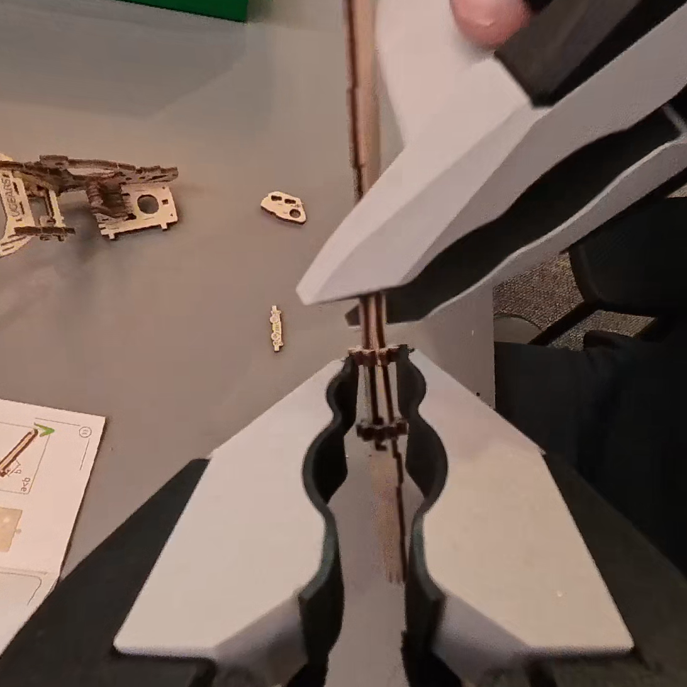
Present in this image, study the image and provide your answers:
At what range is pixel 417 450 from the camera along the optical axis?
0.328 feet

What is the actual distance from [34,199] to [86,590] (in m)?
0.33

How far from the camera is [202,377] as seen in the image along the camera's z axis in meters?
0.33

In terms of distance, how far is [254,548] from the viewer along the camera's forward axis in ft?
0.24

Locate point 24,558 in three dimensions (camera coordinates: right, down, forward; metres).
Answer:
(-0.168, 0.116, 0.265)

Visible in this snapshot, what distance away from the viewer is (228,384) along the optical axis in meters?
0.33

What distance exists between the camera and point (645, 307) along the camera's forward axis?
0.31 metres

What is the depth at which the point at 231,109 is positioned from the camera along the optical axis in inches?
16.24

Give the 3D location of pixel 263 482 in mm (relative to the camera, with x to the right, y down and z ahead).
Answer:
(-14, 25, 87)

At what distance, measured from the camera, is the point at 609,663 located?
5.5 cm

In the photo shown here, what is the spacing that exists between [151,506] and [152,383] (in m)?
0.25

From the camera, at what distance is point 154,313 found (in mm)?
337

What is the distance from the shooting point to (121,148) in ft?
1.25

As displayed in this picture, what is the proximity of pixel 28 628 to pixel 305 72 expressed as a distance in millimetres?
453

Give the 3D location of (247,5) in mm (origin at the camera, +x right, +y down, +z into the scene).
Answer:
(-72, -253, 435)
